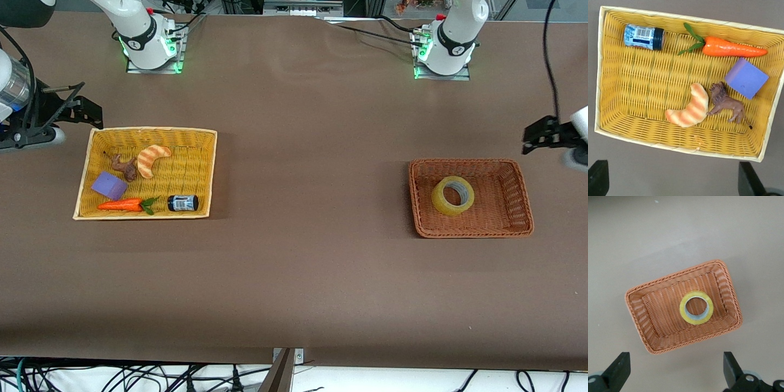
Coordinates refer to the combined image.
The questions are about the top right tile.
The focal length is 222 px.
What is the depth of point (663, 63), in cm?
51.4
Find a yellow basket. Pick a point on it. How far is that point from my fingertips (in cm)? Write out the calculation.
Where the fingertips would meet: at (675, 166), depth ≈ 16.4 cm
Yellow basket: at (615, 108), depth ≈ 54.1 cm
Forward = object depth - fingertip depth = 54.1 - 16.4 = 37.7 cm
Right of the fingertips ≈ -17.2 cm
Down from the fingertips ≈ -0.4 cm
Distance = √(forward² + right² + down²) = √(37.7² + (-17.2)² + (-0.4)²) = 41.4 cm
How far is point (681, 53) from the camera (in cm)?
49.9
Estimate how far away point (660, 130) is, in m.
0.53
